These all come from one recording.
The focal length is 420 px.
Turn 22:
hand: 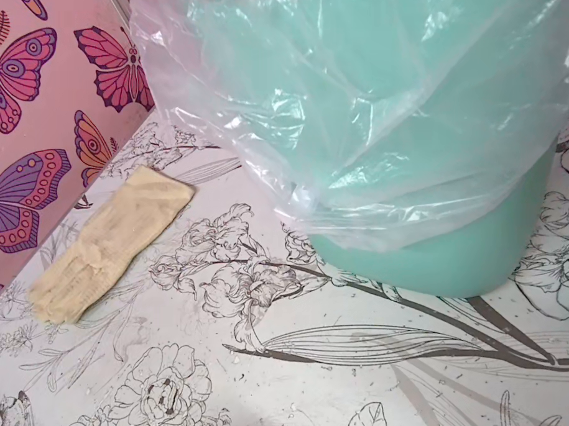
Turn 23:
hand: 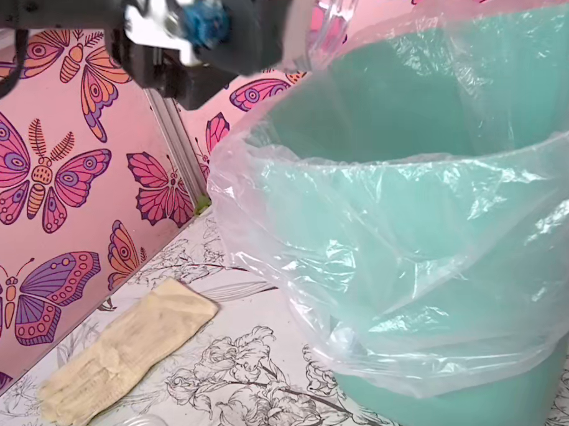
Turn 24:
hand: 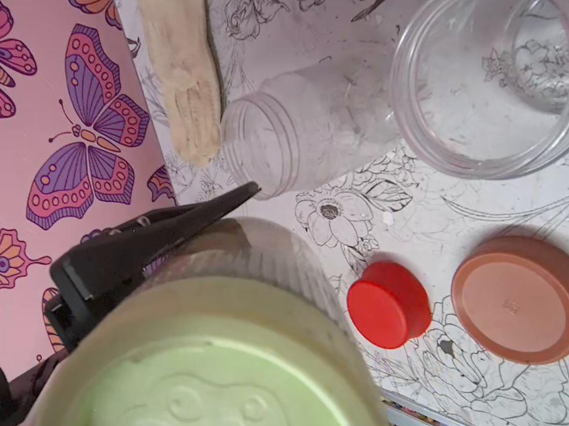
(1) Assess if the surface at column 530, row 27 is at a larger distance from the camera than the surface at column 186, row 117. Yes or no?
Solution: no
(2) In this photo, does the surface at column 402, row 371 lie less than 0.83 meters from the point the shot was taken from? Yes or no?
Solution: yes
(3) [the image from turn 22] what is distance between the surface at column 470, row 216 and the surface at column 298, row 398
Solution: 0.193 meters
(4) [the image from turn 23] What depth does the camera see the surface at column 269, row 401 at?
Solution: 0.430 meters
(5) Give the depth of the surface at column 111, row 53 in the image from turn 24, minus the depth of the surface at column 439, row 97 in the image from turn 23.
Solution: 0.289 meters
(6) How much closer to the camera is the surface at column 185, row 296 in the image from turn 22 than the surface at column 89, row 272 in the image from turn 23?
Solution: 0.271 meters
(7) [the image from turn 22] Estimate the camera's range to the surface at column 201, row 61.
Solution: 0.218 meters
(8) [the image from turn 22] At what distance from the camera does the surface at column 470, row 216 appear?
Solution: 0.255 meters
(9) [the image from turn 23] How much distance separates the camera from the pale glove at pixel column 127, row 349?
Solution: 0.542 meters
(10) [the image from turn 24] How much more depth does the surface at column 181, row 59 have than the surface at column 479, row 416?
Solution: 0.138 meters
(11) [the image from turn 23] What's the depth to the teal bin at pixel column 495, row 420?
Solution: 0.305 meters
